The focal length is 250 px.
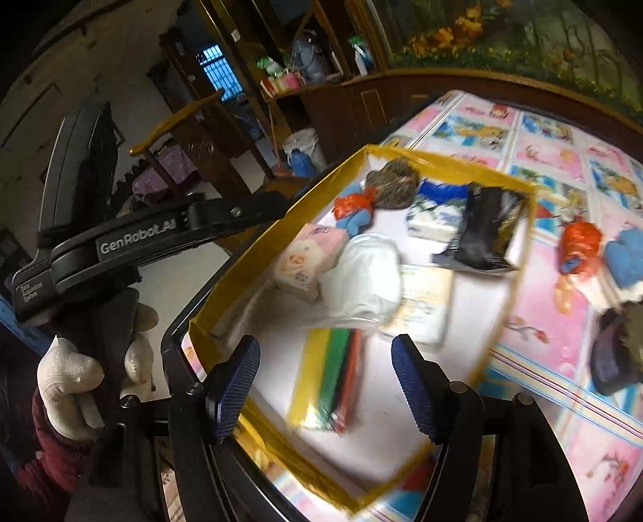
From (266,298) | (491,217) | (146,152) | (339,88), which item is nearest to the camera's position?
(491,217)

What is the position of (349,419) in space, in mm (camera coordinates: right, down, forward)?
(17, 102, 155)

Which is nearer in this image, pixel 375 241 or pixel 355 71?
pixel 375 241

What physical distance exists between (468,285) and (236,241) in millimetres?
801

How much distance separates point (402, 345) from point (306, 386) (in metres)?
0.094

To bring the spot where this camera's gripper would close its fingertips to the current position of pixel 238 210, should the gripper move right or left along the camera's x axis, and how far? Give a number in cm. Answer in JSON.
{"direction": "left", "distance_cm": 4.5}

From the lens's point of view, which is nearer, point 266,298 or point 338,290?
point 338,290

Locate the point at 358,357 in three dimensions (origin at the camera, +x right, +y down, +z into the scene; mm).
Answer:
(24, 61, 178)

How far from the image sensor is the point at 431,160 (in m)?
0.248

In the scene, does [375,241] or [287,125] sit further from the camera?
[287,125]

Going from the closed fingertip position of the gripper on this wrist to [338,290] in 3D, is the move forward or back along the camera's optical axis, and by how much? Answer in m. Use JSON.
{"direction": "forward", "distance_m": 0.075}

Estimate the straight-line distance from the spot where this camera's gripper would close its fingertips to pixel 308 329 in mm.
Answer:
83

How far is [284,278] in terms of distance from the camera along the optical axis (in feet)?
0.745

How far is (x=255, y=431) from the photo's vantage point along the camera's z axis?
0.140 meters

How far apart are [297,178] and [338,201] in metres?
0.777

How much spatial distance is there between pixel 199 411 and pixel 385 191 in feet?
0.815

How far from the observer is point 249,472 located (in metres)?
0.150

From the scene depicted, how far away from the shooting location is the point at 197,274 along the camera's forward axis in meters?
1.718

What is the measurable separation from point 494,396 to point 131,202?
4.039 meters

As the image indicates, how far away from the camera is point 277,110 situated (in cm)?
163.9

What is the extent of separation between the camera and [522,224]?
0.194m

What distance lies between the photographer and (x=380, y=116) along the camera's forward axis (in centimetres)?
123.3

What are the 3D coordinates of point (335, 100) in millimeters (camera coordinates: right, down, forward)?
(62, -1062, 1235)

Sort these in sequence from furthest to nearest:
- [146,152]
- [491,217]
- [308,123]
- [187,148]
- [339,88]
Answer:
[308,123] → [339,88] → [187,148] → [146,152] → [491,217]

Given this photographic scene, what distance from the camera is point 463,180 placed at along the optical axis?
23.0 centimetres

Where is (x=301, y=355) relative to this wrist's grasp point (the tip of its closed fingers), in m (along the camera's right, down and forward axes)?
(-0.021, 0.030, 0.069)

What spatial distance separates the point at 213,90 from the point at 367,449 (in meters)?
3.875
